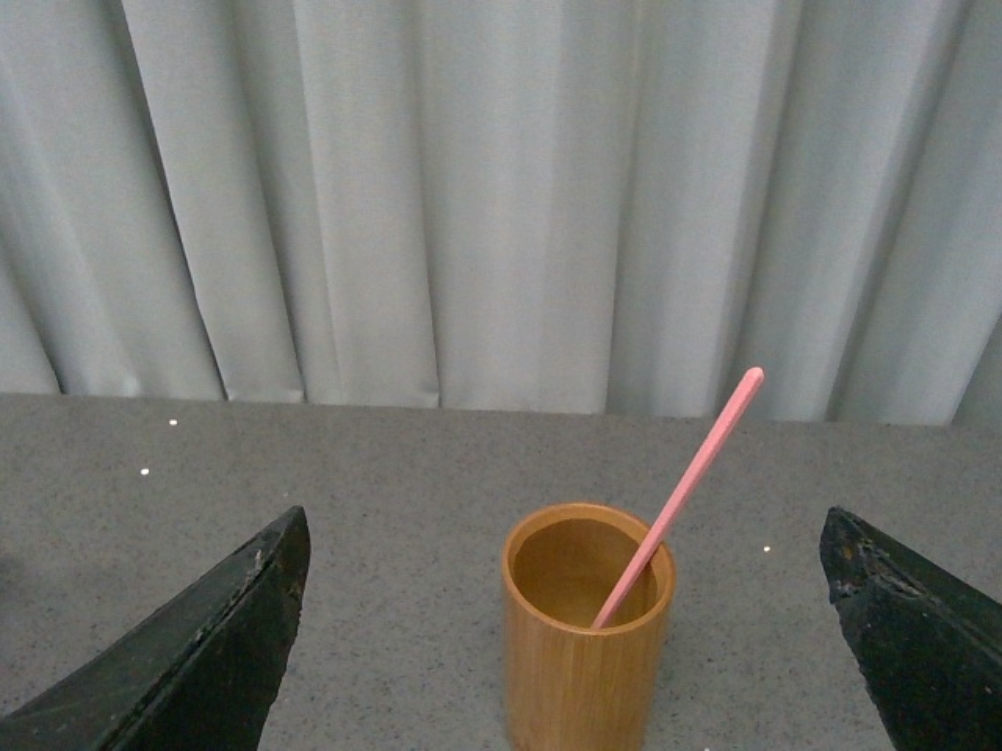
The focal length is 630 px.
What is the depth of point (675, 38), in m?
0.489
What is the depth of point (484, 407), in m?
0.649
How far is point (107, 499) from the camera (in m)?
0.516
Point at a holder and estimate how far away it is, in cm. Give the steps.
Location: (587, 659)
Edges: (506, 626), (666, 626)
Size in pixels = 666 - 506 = 160 px
Actual size ≈ 7.3 cm
Depth = focal length × actual size / size in pixels = 630 × 7.3 / 160 = 28.7 cm
